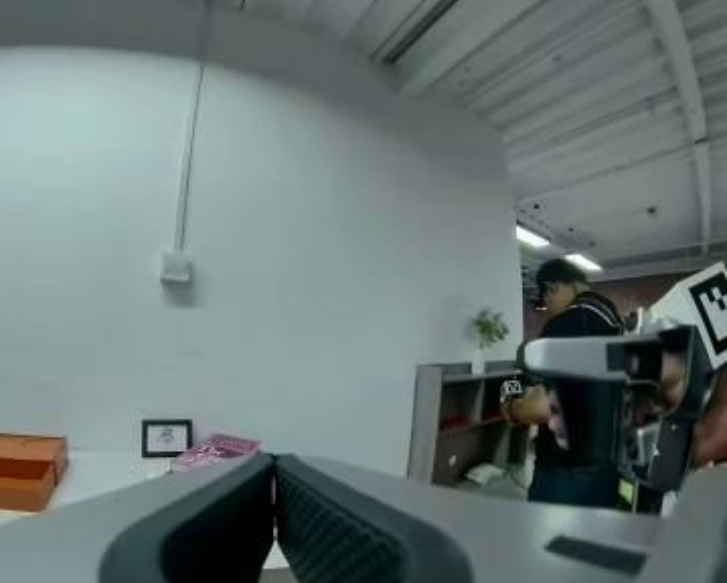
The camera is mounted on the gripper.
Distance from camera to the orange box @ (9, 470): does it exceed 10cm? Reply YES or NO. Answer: YES.
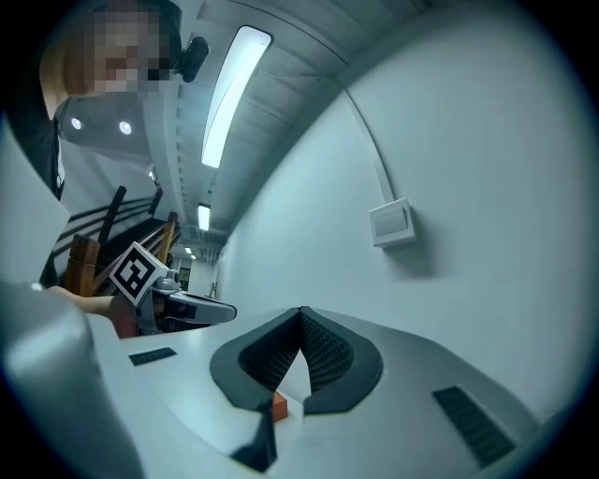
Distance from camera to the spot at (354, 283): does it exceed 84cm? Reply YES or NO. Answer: NO.
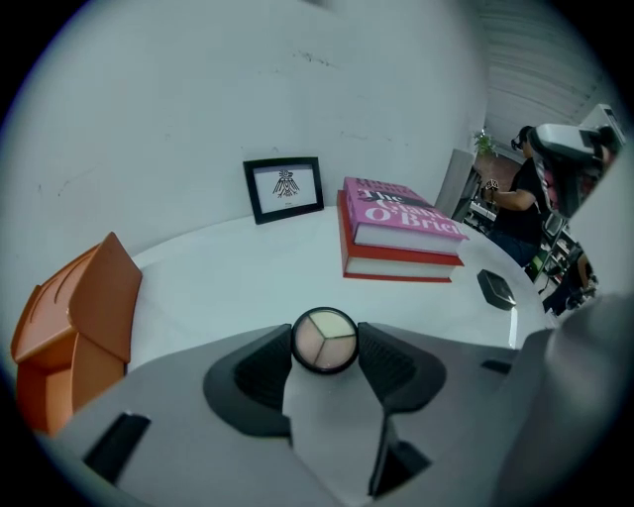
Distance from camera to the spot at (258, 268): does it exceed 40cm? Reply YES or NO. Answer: NO.
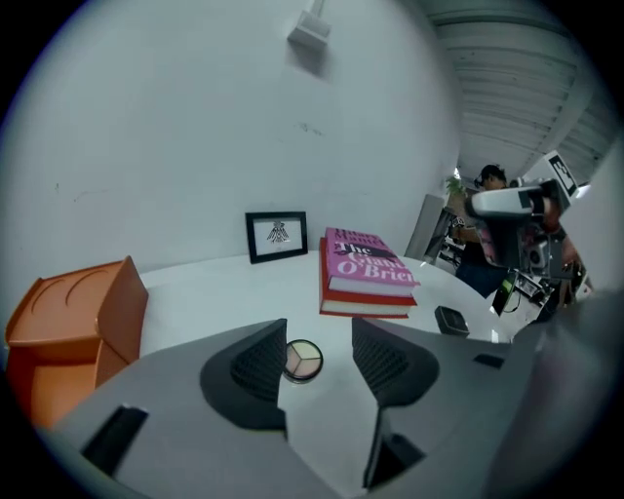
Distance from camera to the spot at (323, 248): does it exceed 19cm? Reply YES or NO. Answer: YES.
